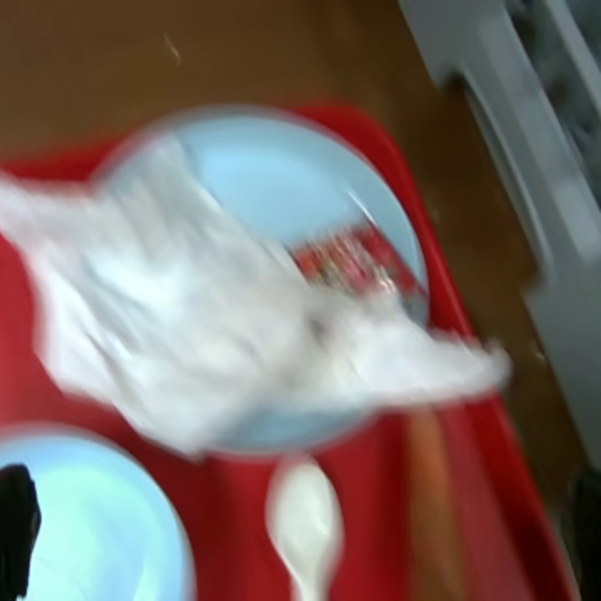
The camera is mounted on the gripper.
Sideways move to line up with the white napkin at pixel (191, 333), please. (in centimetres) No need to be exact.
left: 5 cm
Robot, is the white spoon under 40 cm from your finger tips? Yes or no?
yes
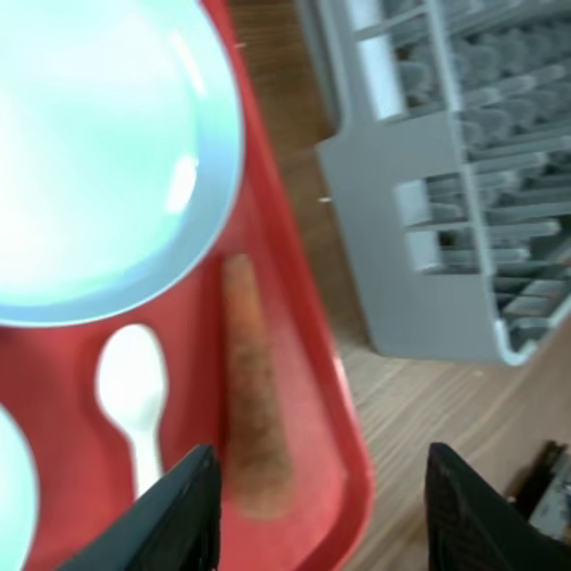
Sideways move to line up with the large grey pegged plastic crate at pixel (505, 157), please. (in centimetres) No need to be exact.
right: 15 cm
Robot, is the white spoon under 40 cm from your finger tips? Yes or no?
yes
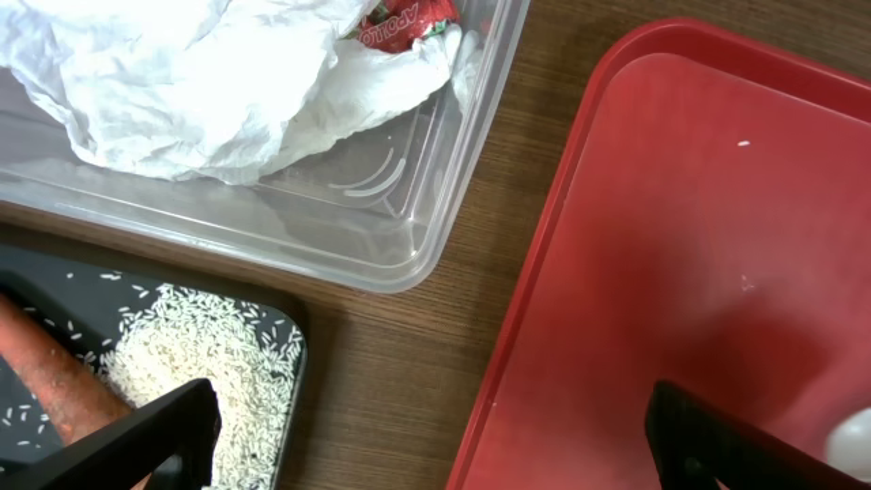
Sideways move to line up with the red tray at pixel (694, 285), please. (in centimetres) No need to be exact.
right: 16 cm
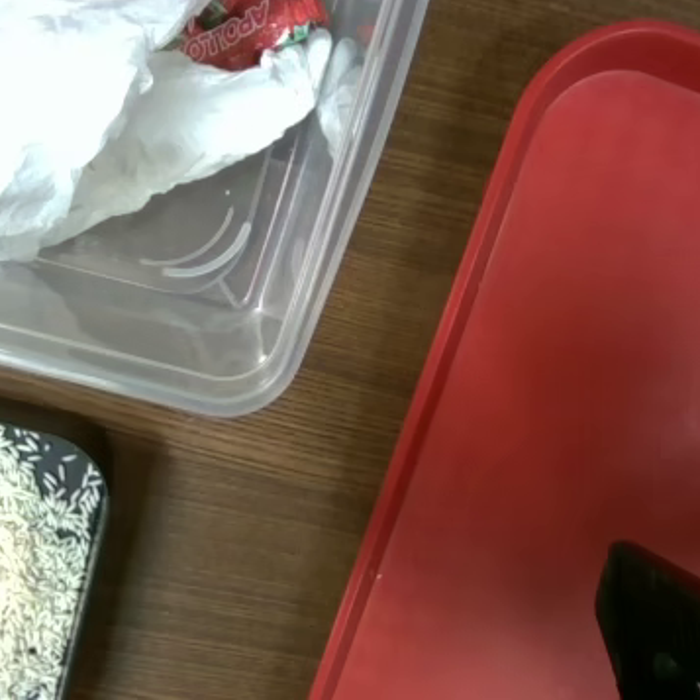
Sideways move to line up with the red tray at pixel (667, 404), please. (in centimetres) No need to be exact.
right: 16 cm
